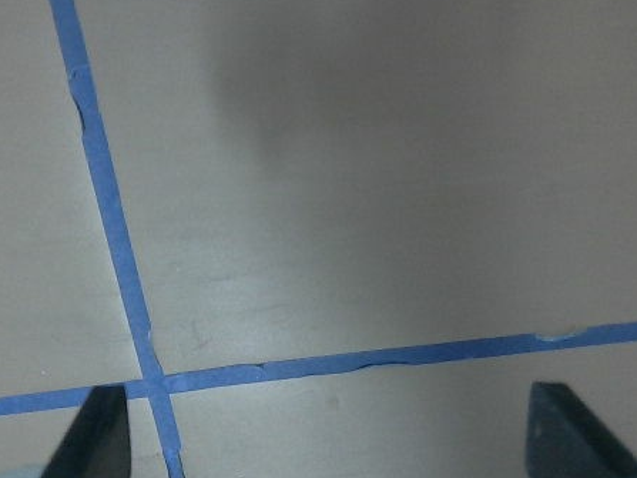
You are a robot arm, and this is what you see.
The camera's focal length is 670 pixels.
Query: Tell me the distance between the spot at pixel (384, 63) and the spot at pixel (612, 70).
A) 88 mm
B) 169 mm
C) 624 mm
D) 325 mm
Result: A
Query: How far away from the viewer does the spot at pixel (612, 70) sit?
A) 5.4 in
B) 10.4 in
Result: B
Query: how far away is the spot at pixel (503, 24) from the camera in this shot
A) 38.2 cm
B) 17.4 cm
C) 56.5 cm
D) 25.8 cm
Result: D
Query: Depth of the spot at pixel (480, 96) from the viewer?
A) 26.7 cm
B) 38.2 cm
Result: A
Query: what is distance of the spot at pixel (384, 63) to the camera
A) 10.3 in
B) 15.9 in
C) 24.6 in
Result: A
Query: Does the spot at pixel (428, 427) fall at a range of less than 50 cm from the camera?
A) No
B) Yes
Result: B
